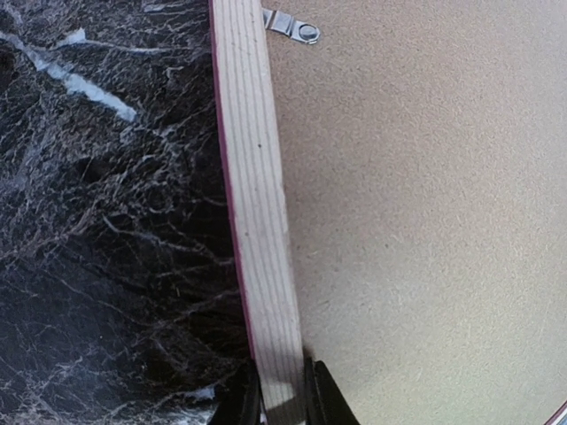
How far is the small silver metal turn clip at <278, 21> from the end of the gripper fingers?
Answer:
Around 4.7 in
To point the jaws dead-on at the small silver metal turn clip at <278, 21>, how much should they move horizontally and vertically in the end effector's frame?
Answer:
Left 0.1 in, then up 4.3 in
